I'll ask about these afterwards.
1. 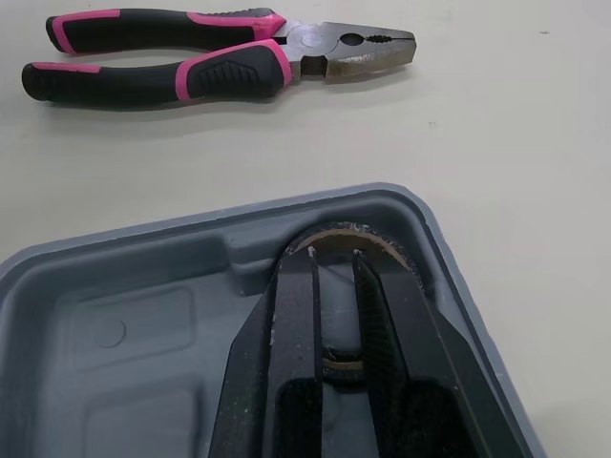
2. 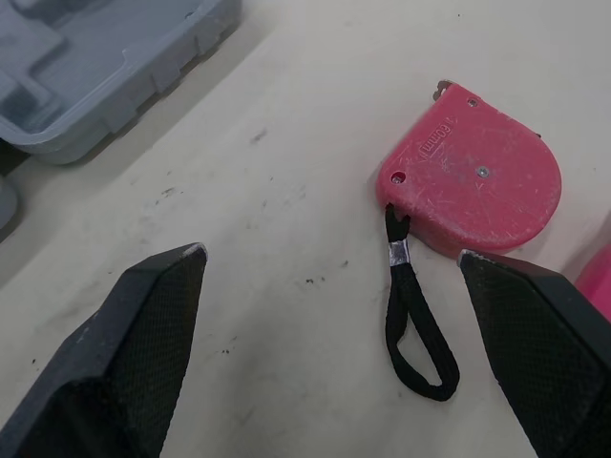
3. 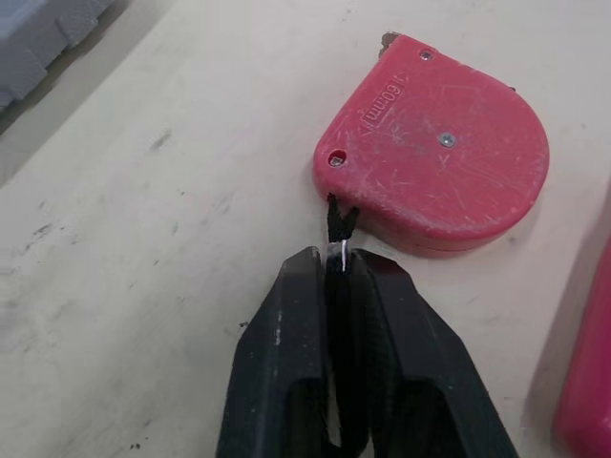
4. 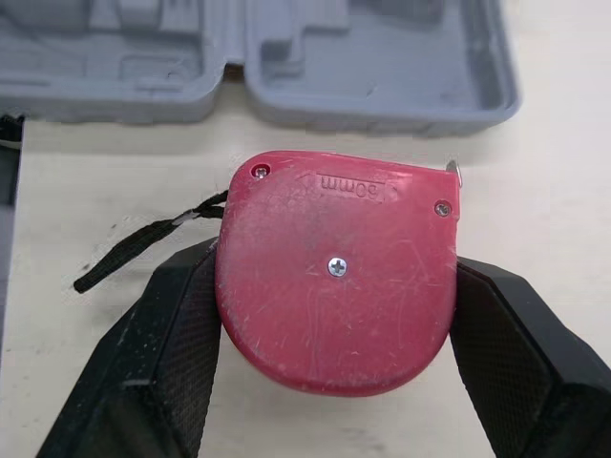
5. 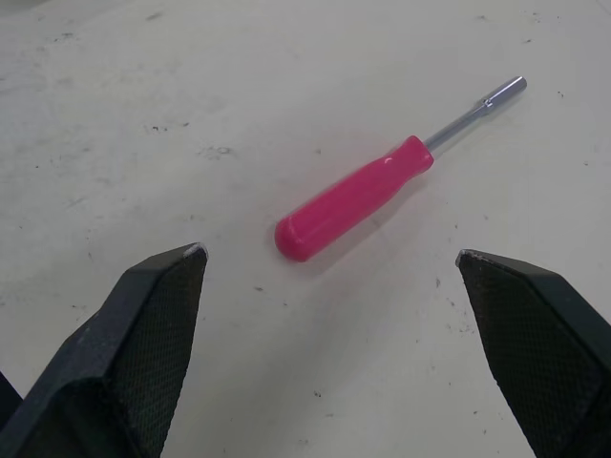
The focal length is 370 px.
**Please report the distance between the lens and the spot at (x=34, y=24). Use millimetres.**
approx. 175 mm

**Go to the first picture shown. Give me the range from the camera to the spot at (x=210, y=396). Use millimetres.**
approx. 96 mm

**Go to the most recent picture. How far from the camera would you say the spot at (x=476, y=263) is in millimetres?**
approx. 92 mm

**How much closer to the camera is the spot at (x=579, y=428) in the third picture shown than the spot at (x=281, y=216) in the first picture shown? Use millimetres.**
31 mm

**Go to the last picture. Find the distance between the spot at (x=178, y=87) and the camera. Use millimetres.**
approx. 180 mm

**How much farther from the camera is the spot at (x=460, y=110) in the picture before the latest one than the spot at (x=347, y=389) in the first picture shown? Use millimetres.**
59 mm

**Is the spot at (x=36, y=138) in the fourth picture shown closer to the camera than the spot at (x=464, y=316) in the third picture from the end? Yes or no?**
no

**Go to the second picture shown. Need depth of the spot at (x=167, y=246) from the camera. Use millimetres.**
approx. 134 mm

